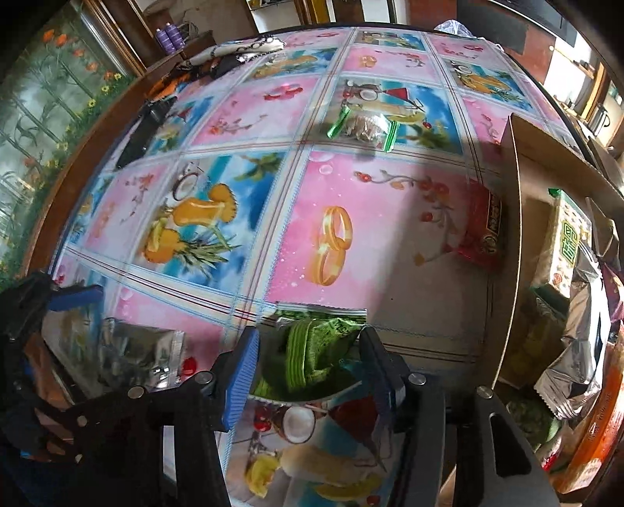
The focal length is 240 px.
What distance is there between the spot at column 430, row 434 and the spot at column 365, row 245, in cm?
11.5 cm.
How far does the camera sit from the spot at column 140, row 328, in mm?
145 mm.
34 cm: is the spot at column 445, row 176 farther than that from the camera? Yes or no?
No.
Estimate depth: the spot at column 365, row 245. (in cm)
14.6 cm.
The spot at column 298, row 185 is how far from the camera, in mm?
171 mm.
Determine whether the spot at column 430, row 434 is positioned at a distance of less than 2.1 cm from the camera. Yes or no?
No.
